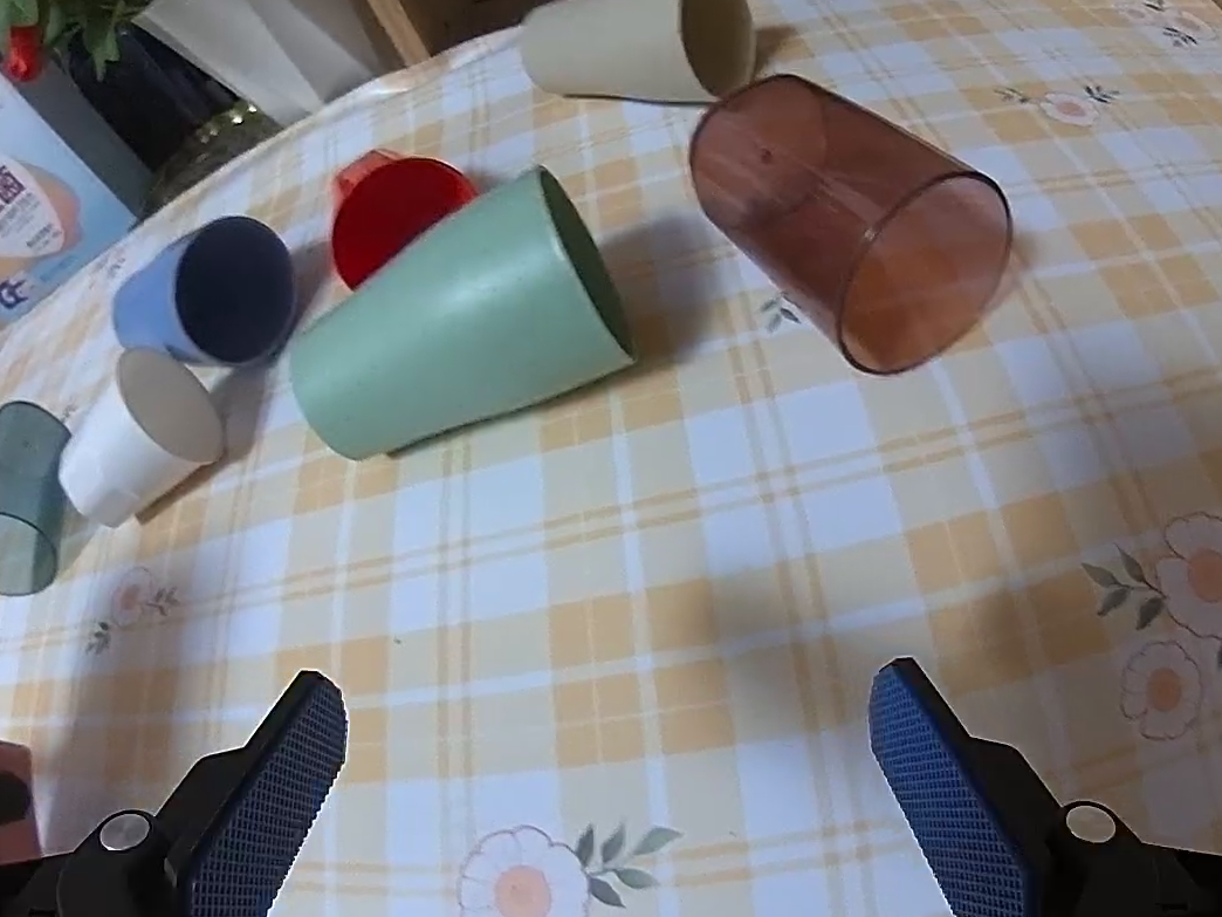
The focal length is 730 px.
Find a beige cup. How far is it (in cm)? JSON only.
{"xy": [660, 36], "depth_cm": 27.1}
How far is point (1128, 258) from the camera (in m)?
0.205
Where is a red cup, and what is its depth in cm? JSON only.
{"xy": [388, 196], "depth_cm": 27.0}
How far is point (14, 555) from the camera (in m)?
0.287
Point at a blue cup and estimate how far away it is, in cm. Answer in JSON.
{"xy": [218, 295], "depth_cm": 29.9}
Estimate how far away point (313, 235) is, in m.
0.369
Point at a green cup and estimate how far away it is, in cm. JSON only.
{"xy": [498, 312], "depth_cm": 20.3}
